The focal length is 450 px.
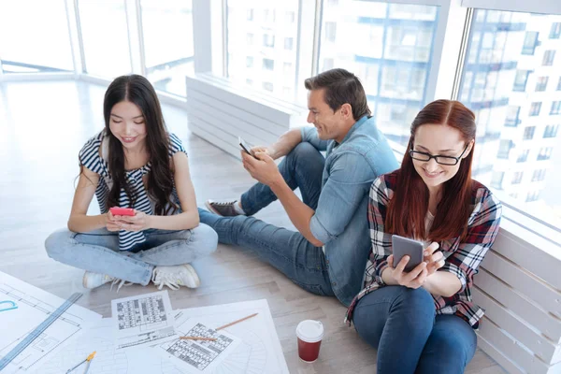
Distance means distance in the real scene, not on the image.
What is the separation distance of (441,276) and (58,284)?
4.56 feet

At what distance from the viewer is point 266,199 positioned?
6.83ft

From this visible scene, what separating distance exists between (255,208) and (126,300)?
0.73 m

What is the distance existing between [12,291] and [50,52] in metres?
4.49

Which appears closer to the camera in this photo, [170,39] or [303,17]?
[303,17]

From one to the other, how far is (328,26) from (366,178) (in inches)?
62.2

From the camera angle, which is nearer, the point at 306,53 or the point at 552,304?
the point at 552,304

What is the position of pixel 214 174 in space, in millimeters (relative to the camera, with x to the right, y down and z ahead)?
(-407, -78, 2793)

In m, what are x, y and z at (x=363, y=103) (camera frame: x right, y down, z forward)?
(0.29, -0.30, 1.60)

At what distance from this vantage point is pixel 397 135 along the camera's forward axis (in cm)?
249

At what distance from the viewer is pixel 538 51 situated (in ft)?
5.47

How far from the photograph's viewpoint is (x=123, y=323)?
4.92 ft

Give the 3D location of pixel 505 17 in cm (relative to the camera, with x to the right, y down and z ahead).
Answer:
(88, -67, 177)

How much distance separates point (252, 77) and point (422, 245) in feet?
8.71

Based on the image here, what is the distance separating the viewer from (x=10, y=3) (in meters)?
5.04

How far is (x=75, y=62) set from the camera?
205 inches

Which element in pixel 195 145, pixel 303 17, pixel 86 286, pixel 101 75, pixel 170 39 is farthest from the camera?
pixel 101 75

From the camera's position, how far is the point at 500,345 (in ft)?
4.75

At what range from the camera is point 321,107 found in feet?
5.26

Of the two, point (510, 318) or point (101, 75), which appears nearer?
point (510, 318)

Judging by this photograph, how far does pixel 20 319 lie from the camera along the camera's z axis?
1.49 meters

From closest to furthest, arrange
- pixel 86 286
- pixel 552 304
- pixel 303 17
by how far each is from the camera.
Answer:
pixel 552 304
pixel 86 286
pixel 303 17

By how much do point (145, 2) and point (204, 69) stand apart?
1.18 meters
